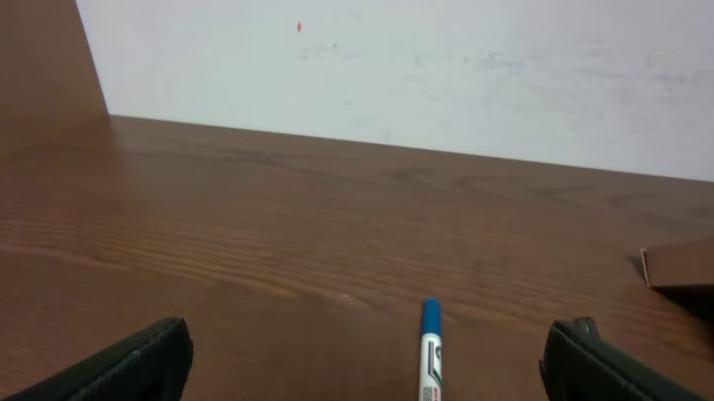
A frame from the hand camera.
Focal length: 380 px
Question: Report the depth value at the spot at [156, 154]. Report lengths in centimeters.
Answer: 57.7

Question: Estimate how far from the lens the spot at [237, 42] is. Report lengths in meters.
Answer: 0.605

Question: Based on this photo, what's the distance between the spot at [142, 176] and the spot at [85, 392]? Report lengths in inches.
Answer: 20.4

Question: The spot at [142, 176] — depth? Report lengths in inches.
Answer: 20.3

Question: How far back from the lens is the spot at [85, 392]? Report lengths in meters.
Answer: 0.062

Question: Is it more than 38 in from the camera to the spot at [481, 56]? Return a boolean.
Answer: false

